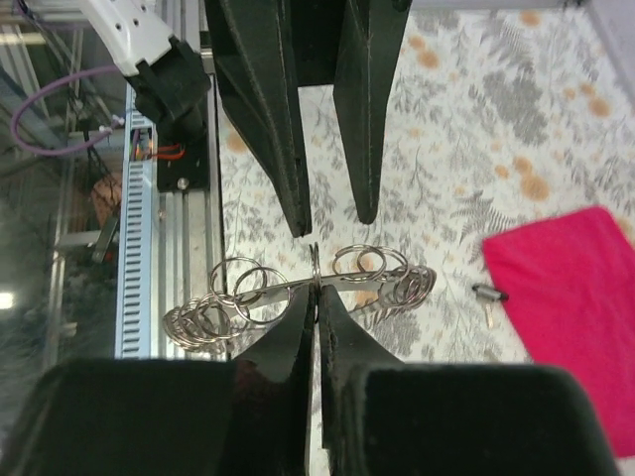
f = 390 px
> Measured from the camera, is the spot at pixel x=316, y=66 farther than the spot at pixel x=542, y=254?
no
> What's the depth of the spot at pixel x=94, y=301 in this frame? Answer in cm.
47.4 cm from the camera.
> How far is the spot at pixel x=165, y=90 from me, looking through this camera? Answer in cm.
Its depth is about 43.3 cm.
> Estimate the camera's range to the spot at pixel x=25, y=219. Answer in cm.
The camera is 50.1 cm from the spot at pixel x=25, y=219.
